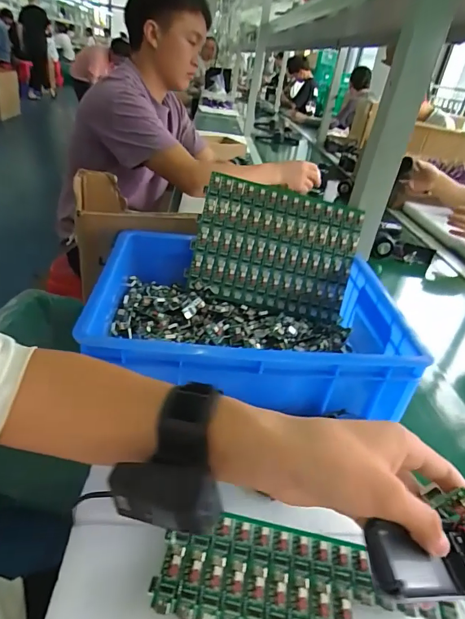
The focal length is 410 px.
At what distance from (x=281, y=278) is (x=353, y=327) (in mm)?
122

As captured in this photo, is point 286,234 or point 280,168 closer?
point 286,234

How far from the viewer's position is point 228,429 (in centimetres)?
25.3

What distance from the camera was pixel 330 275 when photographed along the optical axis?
580 mm

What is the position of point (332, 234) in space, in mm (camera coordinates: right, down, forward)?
(141, -105, 573)

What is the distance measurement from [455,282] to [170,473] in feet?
3.82

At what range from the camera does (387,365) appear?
15.06 inches

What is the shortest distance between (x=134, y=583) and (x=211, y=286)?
35.8 centimetres

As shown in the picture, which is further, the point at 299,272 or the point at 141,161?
the point at 141,161

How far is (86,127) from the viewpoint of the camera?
109.8 centimetres

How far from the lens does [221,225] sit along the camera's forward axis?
0.56m

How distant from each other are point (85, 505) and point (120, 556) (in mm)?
53

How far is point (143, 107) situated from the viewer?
103.1cm

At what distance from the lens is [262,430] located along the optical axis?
242 millimetres

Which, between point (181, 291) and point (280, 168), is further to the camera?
point (280, 168)

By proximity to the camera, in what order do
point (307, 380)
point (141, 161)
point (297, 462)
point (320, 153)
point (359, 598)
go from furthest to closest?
point (320, 153)
point (141, 161)
point (307, 380)
point (359, 598)
point (297, 462)

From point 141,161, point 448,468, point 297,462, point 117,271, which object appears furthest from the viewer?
point 141,161

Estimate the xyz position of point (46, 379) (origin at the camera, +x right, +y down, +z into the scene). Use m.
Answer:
(-0.130, 0.049, 0.284)

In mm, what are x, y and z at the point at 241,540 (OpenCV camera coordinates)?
(7, 186, 327)

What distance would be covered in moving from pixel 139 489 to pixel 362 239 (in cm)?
48.3

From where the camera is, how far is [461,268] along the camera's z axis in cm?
116.7

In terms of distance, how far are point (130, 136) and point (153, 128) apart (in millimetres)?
68

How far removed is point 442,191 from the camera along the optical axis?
1351 millimetres
